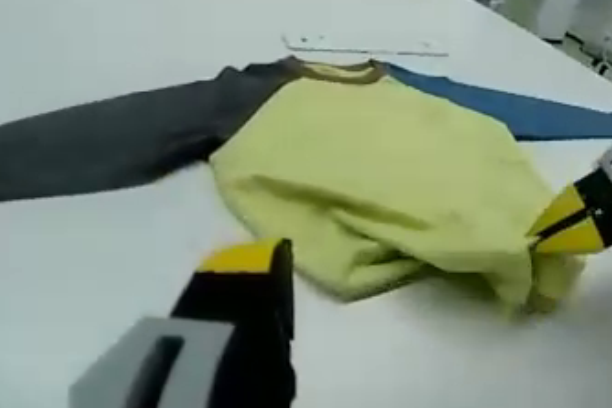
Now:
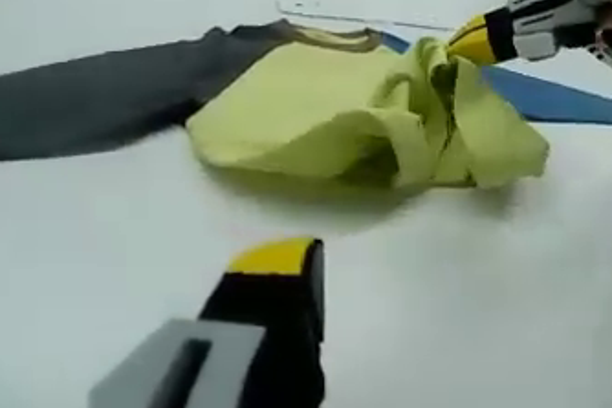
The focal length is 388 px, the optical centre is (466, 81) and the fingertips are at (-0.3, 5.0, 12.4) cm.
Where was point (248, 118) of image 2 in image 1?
[265, 153]
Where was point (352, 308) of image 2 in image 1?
[364, 344]
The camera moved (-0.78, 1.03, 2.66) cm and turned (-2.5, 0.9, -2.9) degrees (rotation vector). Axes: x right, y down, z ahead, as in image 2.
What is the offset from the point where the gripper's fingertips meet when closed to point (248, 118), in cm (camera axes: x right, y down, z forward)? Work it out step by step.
Same point in image 1: (265, 153)
Lens distortion: too large to triangulate
Estimated depth ≈ 26.4 cm
Right of the camera ≈ -16.8 cm
Down from the camera ≈ 2.9 cm
Offset = (right, down, depth) - fingertips = (-16.8, 2.9, 26.4) - (-0.3, 5.0, 12.4) = (-16.5, -2.1, 14.0) cm
Is that point where the fingertips would close? no
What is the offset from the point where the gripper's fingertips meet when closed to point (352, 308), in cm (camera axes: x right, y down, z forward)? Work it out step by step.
Same point in image 1: (364, 344)
Lens distortion: too large to triangulate
Estimated depth ≈ 17.7 cm
Right of the camera ≈ -6.1 cm
Down from the camera ≈ 12.3 cm
Offset = (right, down, depth) - fingertips = (-6.1, 12.3, 17.7) - (-0.3, 5.0, 12.4) = (-5.8, 7.3, 5.3) cm
Is that point where the fingertips would close? no
